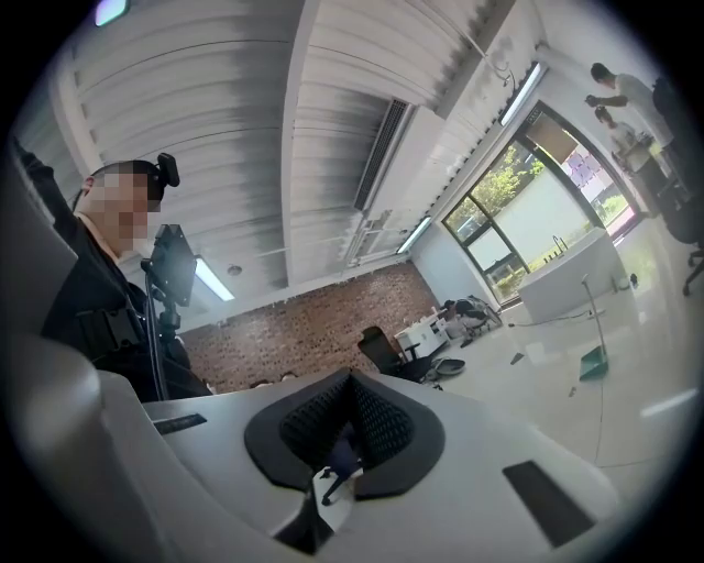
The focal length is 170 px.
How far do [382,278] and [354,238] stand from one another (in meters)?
2.567

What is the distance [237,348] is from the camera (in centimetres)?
411.6

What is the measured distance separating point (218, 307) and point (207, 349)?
1.335 metres

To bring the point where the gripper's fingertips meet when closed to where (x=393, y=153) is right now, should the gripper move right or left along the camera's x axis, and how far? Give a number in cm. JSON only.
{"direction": "right", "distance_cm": 78.7}

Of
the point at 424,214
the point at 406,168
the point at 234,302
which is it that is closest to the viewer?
the point at 406,168

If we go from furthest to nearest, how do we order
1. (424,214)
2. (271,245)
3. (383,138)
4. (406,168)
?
(424,214) > (271,245) > (406,168) > (383,138)

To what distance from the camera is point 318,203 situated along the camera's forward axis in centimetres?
335.4

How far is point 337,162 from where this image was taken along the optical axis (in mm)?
2622

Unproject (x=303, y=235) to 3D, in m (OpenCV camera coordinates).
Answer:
(-1.152, -1.184, 4.019)

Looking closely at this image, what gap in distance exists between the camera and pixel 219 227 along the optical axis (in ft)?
8.485

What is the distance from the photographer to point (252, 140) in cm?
167.2

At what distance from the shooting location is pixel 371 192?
301.9 cm

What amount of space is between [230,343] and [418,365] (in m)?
4.954

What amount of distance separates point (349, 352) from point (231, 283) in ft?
13.202

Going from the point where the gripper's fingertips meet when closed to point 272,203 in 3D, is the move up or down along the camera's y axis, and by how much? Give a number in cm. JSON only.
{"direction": "up", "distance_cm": 154.7}

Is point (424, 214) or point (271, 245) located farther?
point (424, 214)

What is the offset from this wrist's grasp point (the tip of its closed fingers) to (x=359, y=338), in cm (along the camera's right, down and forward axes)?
(34.0, 173.9, 511.0)

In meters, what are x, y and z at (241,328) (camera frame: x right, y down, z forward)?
(-3.228, 1.368, 4.412)

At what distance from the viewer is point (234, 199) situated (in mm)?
2320

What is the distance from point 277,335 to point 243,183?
4038mm

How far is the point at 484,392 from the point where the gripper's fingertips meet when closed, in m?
3.235

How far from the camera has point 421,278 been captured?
283.94 inches

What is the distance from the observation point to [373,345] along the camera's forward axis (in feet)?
10.293

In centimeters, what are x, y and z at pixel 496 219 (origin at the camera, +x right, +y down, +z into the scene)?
(491.2, -211.3, 425.2)

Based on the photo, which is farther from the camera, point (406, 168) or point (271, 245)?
point (271, 245)

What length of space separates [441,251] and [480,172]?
3.184m

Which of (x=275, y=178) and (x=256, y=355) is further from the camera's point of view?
(x=256, y=355)
